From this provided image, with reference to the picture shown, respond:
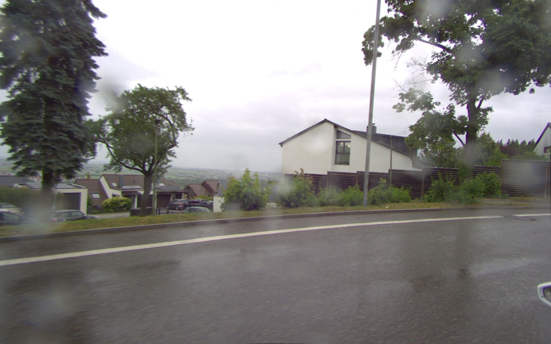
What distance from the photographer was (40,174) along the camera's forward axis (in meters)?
11.0

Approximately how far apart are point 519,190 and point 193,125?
20316mm

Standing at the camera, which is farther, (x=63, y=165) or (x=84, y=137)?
(x=84, y=137)

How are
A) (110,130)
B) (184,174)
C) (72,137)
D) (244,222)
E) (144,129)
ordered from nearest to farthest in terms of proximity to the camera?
(244,222) < (72,137) < (144,129) < (110,130) < (184,174)

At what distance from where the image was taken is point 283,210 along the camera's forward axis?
8387 mm

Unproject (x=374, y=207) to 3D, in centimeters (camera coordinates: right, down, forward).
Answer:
(330, 108, 961)

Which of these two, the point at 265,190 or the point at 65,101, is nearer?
the point at 265,190

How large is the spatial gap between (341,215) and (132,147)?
37.0ft

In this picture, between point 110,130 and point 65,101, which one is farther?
point 110,130

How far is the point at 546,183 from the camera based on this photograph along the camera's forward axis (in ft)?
53.6

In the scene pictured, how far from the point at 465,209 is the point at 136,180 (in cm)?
4781

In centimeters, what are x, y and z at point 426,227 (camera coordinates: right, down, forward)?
(370, 127, 702)

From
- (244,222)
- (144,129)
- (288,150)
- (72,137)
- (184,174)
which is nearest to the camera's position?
(244,222)

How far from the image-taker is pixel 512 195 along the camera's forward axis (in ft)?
50.9

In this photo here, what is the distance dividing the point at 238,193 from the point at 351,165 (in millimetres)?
18711

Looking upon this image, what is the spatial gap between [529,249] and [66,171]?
14.4m

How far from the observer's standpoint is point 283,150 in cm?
2940

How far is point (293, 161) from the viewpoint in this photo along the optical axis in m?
28.8

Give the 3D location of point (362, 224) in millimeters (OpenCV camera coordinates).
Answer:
(2139, 1233, 7160)

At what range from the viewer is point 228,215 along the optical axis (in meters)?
7.38

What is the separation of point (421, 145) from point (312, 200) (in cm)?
989

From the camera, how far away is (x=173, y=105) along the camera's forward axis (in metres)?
14.0

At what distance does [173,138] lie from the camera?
15.5 metres
